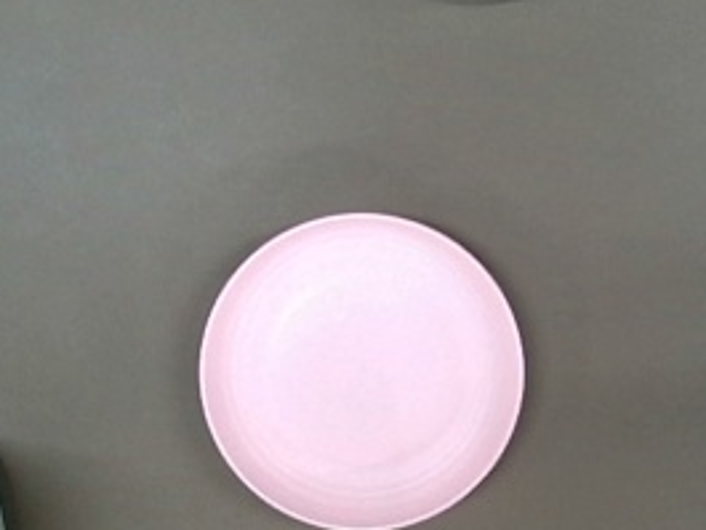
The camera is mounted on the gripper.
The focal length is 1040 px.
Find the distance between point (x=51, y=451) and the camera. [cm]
67.2 cm

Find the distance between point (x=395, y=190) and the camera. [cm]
64.7 cm

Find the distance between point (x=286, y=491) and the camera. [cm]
65.0 cm

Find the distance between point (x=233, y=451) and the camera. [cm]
64.4 cm

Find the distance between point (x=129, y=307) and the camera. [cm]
66.2 cm

